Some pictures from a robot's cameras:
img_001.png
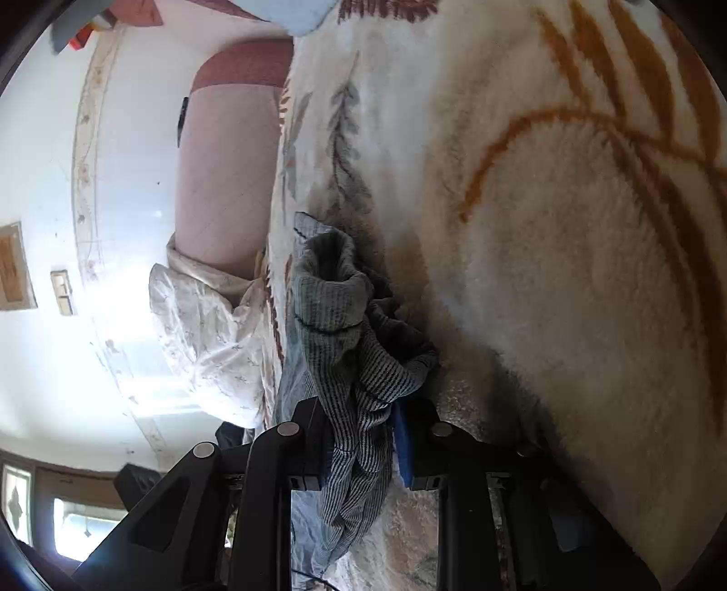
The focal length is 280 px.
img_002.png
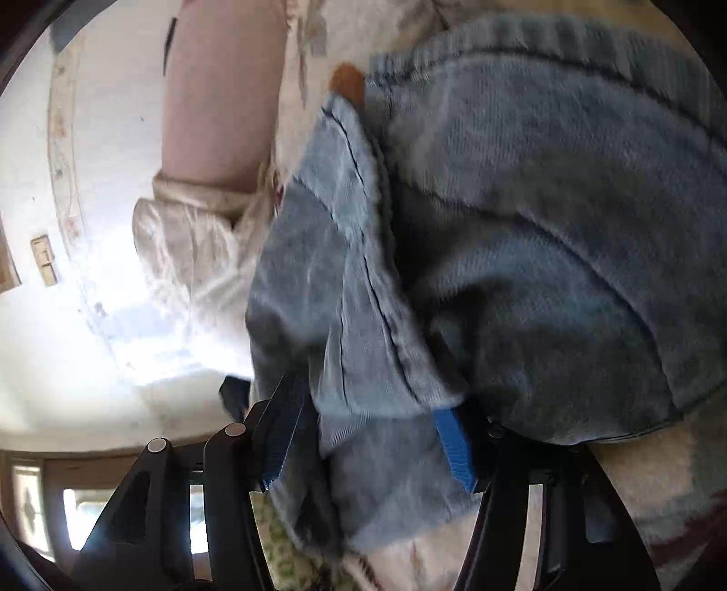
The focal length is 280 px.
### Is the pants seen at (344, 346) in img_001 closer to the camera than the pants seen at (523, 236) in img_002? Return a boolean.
false

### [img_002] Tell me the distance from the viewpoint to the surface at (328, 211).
0.136 m

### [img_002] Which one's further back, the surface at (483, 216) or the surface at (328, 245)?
the surface at (328, 245)

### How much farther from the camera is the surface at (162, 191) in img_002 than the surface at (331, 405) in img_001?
0.273 m

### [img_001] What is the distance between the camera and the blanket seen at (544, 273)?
0.051 m

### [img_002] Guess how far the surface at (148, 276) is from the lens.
0.433 m

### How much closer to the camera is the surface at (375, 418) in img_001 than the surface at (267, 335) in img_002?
0.090 m

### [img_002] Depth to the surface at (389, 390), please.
0.092 m

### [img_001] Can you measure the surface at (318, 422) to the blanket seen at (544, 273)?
0.077 m

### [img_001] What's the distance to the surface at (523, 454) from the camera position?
0.061 m

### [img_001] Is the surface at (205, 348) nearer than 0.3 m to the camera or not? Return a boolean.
false

